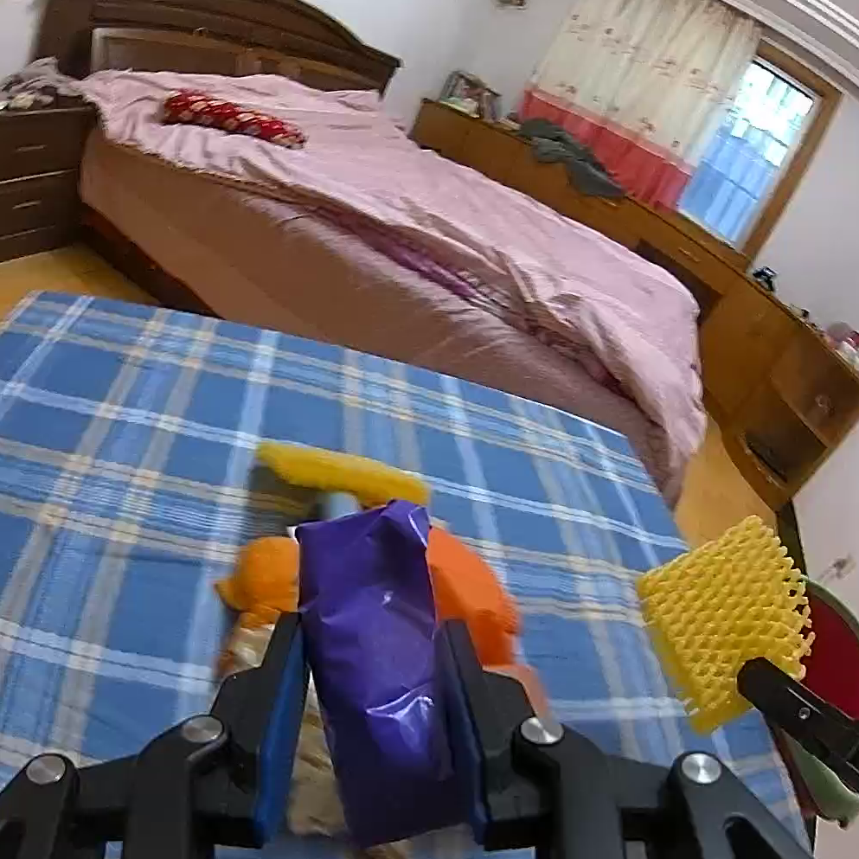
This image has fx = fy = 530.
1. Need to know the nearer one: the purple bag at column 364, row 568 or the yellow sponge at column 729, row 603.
the purple bag
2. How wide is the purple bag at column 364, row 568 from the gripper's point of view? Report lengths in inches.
1.0 in
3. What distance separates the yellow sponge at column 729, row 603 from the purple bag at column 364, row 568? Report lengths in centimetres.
18.1 cm
